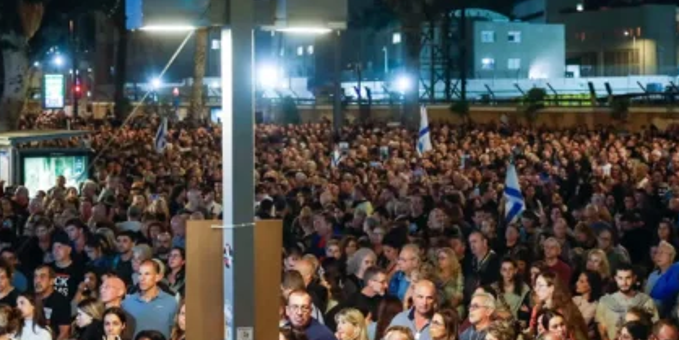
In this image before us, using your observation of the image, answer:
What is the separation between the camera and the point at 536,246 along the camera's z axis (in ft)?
38.6

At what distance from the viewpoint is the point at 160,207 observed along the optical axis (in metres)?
15.3

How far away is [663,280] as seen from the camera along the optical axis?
33.4ft

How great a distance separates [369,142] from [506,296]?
19.2 m

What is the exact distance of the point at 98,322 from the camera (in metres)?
8.67

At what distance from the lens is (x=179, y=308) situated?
9199mm

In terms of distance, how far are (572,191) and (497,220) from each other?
5.61 meters

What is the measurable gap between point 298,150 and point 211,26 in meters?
20.8

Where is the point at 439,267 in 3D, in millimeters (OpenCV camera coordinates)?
(801, 781, 10233)

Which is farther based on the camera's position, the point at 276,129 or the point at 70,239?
the point at 276,129

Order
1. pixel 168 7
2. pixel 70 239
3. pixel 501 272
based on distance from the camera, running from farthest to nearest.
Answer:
pixel 70 239
pixel 501 272
pixel 168 7

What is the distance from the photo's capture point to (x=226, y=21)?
18.4ft

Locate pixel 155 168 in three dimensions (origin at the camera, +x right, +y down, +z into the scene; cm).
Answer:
(-332, -3, 2331)

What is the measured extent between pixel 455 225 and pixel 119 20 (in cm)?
3657

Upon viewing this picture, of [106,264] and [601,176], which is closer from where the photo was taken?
[106,264]

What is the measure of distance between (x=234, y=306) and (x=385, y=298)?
3.51 meters

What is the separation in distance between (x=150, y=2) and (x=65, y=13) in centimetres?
3120

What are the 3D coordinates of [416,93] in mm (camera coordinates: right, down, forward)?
(2321, -2297, 38309)

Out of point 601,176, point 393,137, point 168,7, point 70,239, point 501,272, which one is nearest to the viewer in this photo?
point 168,7

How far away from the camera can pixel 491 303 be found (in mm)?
8165

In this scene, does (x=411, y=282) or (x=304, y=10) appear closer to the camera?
(x=304, y=10)

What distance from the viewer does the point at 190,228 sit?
5.56 m

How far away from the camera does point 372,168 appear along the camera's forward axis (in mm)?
21457
